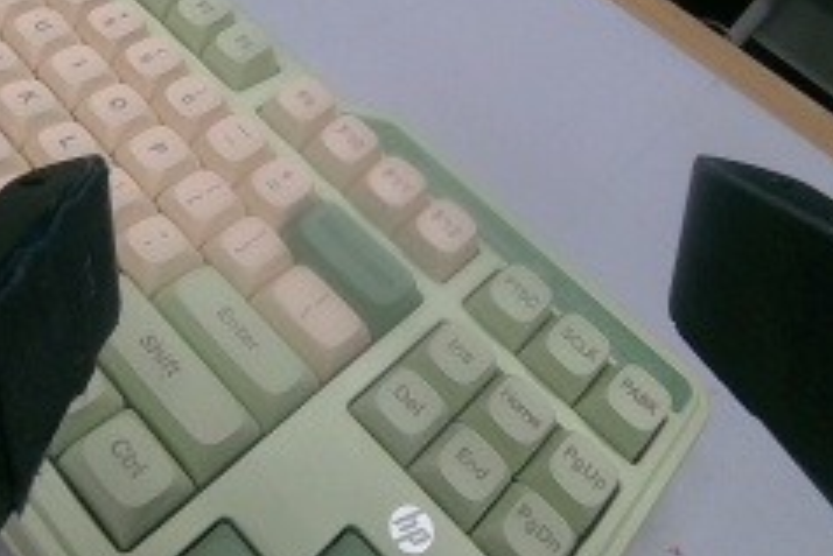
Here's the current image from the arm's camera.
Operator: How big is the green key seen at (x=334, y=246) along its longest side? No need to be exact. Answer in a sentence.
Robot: The longest side of the green key seen at (x=334, y=246) is approximately 4 centimeters.
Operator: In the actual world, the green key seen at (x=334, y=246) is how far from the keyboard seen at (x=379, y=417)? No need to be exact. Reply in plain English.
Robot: Straight-line distance, the green key seen at (x=334, y=246) to the keyboard seen at (x=379, y=417): 5 centimeters.
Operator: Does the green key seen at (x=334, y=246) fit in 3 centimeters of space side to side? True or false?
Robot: True.
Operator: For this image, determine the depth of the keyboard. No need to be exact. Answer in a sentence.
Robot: As far as I can tell, the keyboard is 17 centimeters from the camera.
